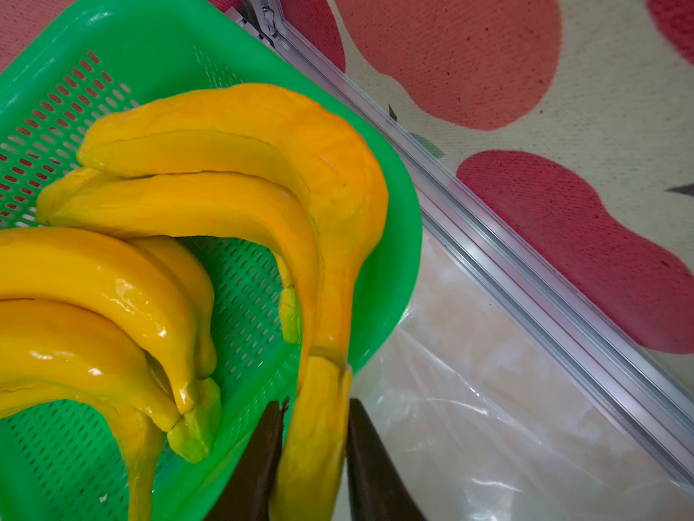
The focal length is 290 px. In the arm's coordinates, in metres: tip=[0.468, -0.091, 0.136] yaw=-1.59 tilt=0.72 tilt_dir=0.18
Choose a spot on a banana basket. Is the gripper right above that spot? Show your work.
Banana basket: at (119, 55)
Spot straight below the gripper: (310, 420)
Offset right in the image ≈ -0.132 m
Offset up in the image ≈ 0.188 m
Image right, in the arm's axes = (cos(yaw), sin(yaw)) = (cos(-1.59), sin(-1.59)) = (-0.019, -1.000)
Image up, in the arm's axes = (-sin(yaw), cos(yaw)) = (1.000, -0.019)
Move = offset right * image right + offset up * image up = -0.132 * (-0.019, -1.000) + 0.188 * (1.000, -0.019) = (0.191, 0.128) m
New position = tip + move = (0.468, -0.091) + (0.191, 0.128) = (0.659, 0.037) m
Length of the move = sqrt(0.191^2 + 0.128^2) = 0.230 m
Lined up (within 0.02 m)? 0.230 >= 0.02, so no
